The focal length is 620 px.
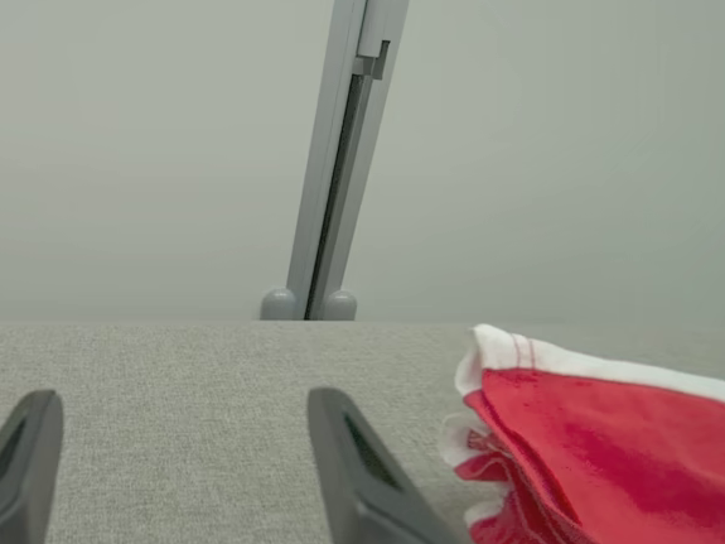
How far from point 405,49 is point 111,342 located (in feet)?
1.502

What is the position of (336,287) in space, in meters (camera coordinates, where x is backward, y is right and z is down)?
(-0.758, -0.032, 0.018)

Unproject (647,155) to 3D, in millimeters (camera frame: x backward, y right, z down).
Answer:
(-808, 307, -124)

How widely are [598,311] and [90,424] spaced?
765 millimetres

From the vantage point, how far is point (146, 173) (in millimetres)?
620

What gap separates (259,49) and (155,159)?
142mm

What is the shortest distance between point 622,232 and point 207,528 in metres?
0.744

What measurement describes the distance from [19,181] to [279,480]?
0.488m

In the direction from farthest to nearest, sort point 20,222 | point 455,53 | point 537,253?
1. point 537,253
2. point 455,53
3. point 20,222

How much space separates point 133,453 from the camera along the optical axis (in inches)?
9.11

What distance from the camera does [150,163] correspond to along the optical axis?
24.29 inches

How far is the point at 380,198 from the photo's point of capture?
2.376 feet

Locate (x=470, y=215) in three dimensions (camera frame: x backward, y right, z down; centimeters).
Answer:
(-76.8, 11.7, -6.1)

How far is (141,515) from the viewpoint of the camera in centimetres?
20.2

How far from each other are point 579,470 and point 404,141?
0.549 metres

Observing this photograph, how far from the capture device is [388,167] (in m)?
0.712

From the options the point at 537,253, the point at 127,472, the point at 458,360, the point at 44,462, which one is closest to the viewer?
the point at 44,462

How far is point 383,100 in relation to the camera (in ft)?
2.232

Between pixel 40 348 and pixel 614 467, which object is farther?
pixel 40 348

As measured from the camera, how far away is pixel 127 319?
67.3cm

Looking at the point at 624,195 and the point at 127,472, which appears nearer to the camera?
the point at 127,472

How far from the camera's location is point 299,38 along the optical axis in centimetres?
62.5

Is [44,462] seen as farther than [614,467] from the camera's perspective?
No
